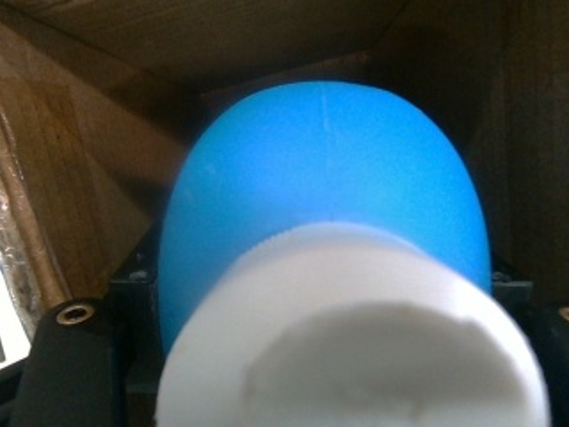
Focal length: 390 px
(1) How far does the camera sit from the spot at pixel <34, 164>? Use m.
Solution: ~0.068m
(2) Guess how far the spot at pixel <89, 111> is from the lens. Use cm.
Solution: ~8.7cm
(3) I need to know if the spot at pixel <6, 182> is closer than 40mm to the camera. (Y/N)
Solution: N
